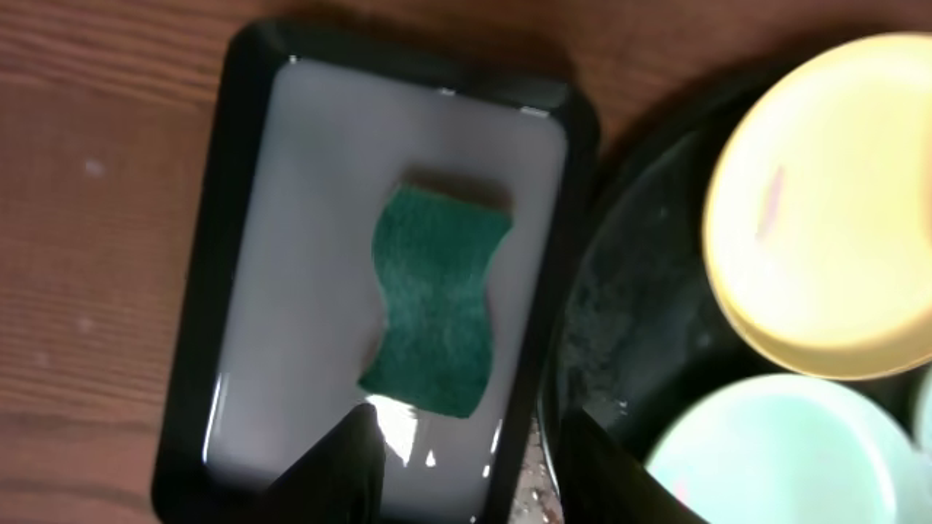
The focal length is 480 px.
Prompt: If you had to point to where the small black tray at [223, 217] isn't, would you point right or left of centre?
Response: right

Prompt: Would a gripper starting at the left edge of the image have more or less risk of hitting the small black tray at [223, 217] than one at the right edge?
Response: more

